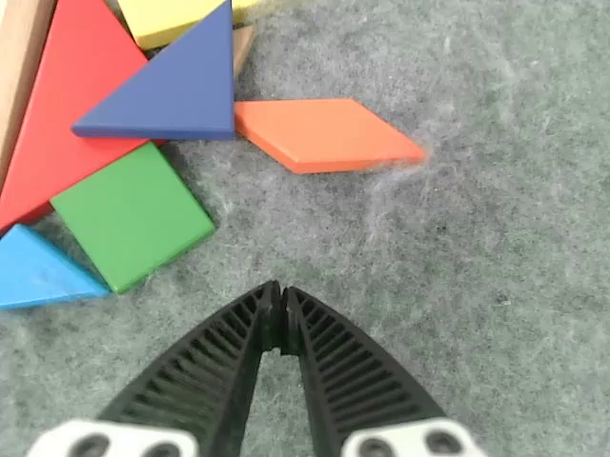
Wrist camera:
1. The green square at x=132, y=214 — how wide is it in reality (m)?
about 0.035m
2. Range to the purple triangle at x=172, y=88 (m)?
about 0.134m
